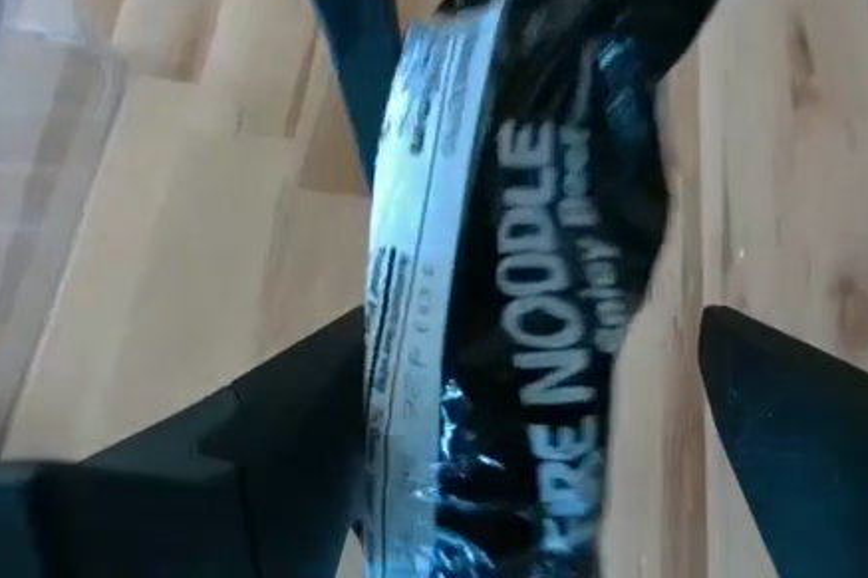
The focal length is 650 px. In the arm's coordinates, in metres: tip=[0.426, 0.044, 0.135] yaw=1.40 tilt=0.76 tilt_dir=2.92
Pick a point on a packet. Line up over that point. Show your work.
Packet: pixel (529, 221)
Where the gripper would land: (552, 338)
Gap right in the image ≈ -0.007 m
Gap up in the image ≈ 0.005 m
Image right, in the arm's axes = (cos(yaw), sin(yaw)) = (cos(1.40), sin(1.40)) = (0.170, 0.985)
Image up, in the arm's axes = (-sin(yaw), cos(yaw)) = (-0.985, 0.170)
Move = gap right × image right + gap up × image up = -0.007 × (0.170, 0.985) + 0.005 × (-0.985, 0.170) = (-0.006, -0.006) m
New position = tip + move = (0.426, 0.044) + (-0.006, -0.006) = (0.420, 0.038) m
Distance to move = √((-0.006)² + (-0.006)²) = 0.008 m
Lined up before the move (within 0.02 m)? 0.008 < 0.02, so yes
